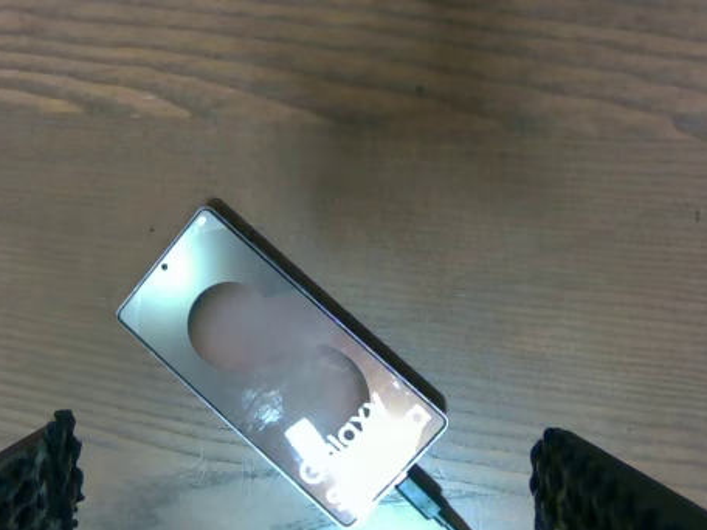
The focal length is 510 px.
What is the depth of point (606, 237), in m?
0.24
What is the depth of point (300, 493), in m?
0.26
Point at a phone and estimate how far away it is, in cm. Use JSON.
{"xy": [310, 394], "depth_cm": 24.9}
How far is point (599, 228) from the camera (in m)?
0.24
